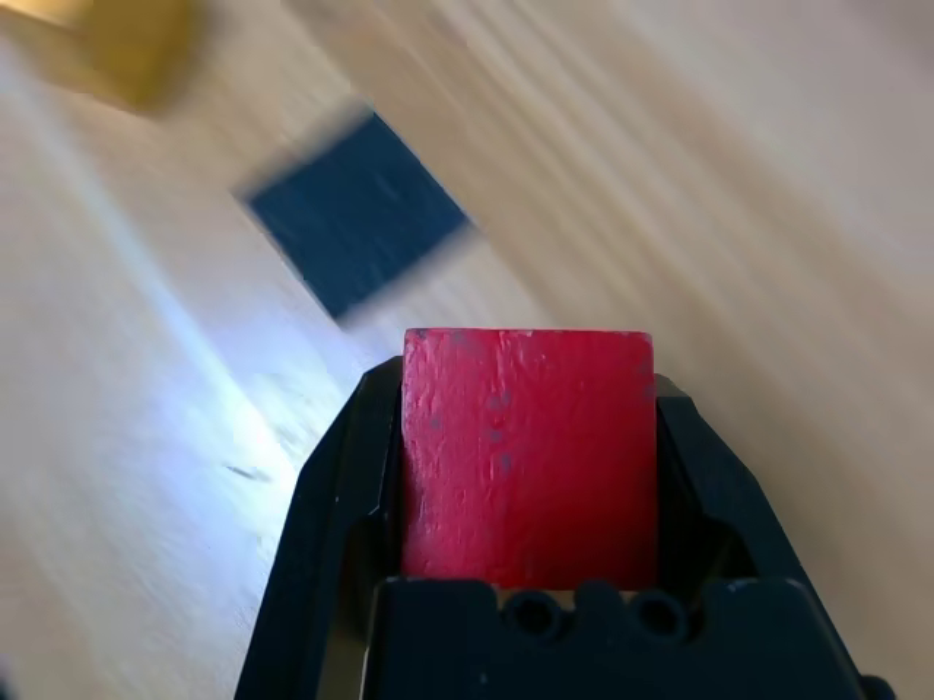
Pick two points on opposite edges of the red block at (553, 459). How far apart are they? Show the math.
Real size ≈ 4.4 cm
Endpoints: (404, 459), (655, 459)
Size in pixels = 655 − 404 = 251 px
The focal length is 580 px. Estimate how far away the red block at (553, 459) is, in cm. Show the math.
Distance from the camera = focal length × real size / size in pixels = 580 × 4.4 / 251 = 10.2 cm
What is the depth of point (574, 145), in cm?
17.2
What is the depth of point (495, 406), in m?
0.102
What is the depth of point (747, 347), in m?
0.153
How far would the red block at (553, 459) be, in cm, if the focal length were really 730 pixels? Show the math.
Distance from the camera = focal length × real size / size in pixels = 730 × 4.4 / 251 = 12.8 cm
